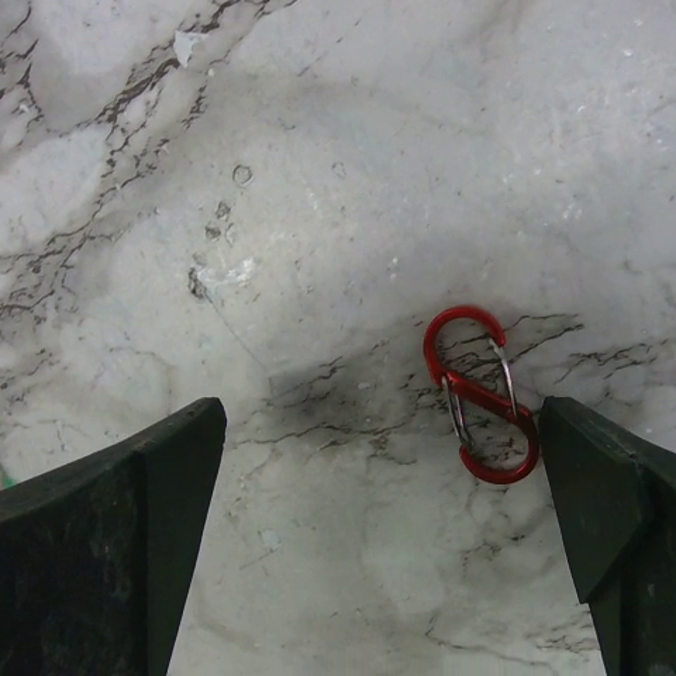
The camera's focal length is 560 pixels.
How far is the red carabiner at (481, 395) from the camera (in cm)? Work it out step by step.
Physical size ≈ 5.3 cm
Edge pixels: (452, 309), (511, 482)
Size in the image = √((511 − 452)² + (482 − 309)²) = 183 px
Depth = focal length × physical size / size in the image = 560 × 5.3 / 183 = 16.2 cm
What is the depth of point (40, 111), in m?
0.163
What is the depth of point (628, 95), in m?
0.132
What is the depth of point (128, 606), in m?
0.096
